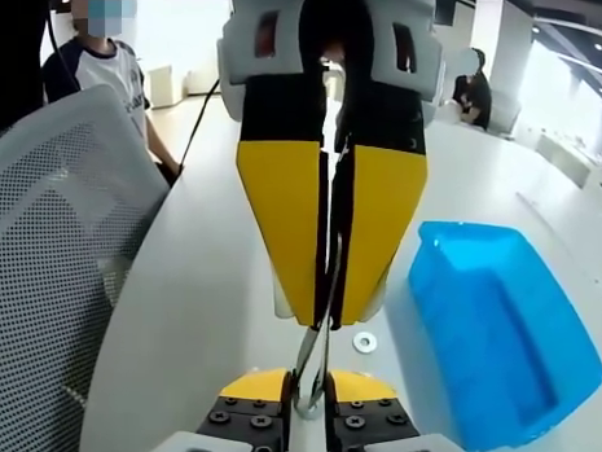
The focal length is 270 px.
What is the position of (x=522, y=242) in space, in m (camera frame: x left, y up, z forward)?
(-0.202, -0.011, 0.191)

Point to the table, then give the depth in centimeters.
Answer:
[200,268], 20.8 centimeters

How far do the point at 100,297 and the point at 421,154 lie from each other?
0.822 feet

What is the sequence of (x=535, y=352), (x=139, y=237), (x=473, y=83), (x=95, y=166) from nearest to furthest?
(x=535, y=352) → (x=95, y=166) → (x=139, y=237) → (x=473, y=83)

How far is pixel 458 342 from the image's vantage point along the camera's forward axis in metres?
0.14

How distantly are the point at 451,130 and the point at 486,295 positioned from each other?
665mm

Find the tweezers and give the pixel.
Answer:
(307,351)

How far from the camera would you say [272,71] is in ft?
0.23

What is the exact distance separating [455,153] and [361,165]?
56.0cm

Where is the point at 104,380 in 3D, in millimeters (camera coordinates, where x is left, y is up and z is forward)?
(129, -95, 121)

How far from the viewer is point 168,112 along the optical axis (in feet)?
10.75

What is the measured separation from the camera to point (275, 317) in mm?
178

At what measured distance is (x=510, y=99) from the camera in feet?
5.87

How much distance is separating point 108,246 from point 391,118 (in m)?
0.25

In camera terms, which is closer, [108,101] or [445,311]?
[445,311]

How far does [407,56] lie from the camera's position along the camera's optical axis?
7.3cm

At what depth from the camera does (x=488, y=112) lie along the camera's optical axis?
171.3 cm

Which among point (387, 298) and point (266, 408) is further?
point (387, 298)

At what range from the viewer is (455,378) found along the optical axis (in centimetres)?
13.0
